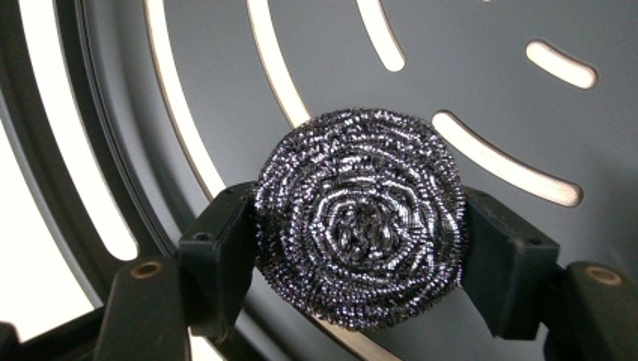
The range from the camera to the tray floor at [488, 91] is 4.6 in.
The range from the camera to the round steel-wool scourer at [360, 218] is 2.6 in.
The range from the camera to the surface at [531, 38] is 4.6 in.
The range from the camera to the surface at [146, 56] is 5.0 in.
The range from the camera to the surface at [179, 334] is 1.9 in.
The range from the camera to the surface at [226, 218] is 2.8 in.
